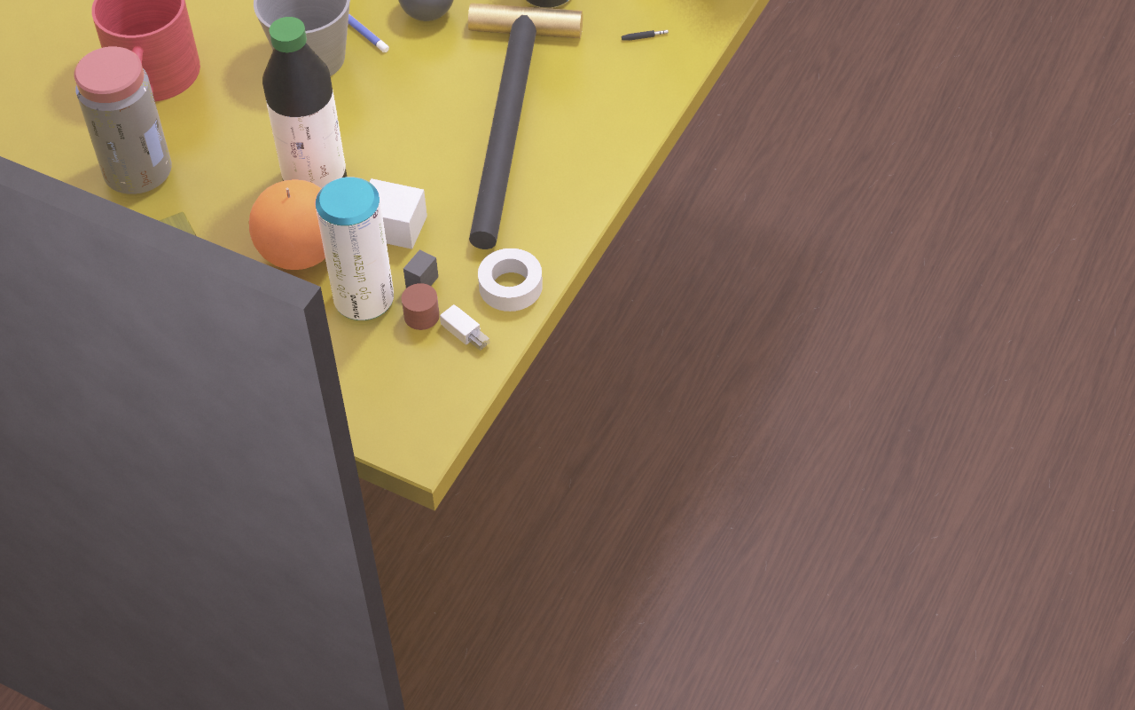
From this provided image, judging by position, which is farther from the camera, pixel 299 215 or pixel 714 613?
pixel 714 613

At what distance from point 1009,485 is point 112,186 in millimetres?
1127

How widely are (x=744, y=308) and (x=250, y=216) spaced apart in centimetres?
92.9

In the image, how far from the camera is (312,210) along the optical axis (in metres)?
1.618

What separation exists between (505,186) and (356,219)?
21.4 cm

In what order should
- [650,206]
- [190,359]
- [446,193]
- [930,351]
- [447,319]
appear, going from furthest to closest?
[650,206], [930,351], [446,193], [447,319], [190,359]

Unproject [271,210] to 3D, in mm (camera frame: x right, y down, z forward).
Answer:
(-256, -125, 1616)

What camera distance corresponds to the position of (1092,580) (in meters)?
2.161

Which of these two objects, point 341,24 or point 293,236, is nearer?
point 293,236

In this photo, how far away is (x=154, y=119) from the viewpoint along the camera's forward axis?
1676mm

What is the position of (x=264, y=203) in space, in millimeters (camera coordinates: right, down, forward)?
(-263, -131, 1623)

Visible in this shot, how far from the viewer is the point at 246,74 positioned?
1816 mm

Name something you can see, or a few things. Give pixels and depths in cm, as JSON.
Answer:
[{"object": "mug", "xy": [155, 49], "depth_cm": 174.7}, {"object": "can", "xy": [355, 248], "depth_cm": 154.8}]

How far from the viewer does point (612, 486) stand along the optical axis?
7.390 ft

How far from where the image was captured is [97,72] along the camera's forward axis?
163.2 centimetres

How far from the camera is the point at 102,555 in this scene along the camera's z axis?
1.646 m

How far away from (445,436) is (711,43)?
523mm

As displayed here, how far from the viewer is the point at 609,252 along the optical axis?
97.41 inches
